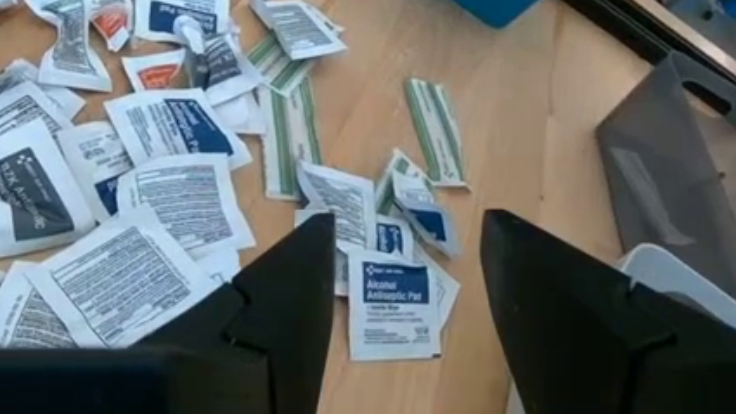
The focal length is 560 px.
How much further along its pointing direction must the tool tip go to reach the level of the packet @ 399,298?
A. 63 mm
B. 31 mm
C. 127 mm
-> C. 127 mm
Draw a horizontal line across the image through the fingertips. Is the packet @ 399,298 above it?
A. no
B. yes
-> A. no
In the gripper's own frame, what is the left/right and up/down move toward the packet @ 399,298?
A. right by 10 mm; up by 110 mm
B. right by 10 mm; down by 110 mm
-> B. right by 10 mm; down by 110 mm
